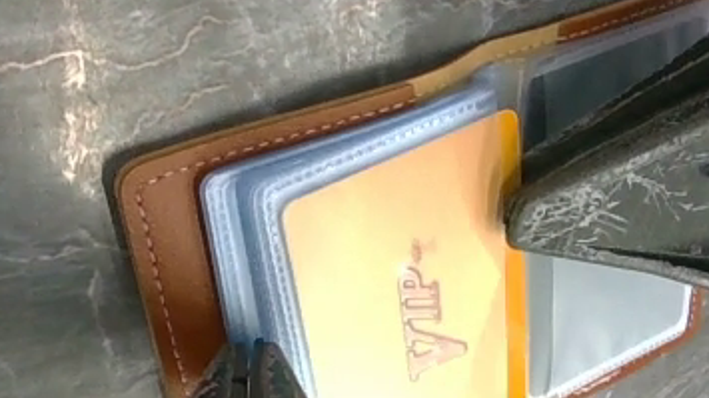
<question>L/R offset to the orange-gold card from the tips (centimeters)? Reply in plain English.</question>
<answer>Seen from the wrist camera, the orange-gold card is offset from the fingertips by 3.2 centimetres right.</answer>
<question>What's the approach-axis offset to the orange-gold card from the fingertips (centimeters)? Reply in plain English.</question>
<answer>Moving straight along its axis, the tool tip reaches the level of the orange-gold card after 1.8 centimetres.</answer>
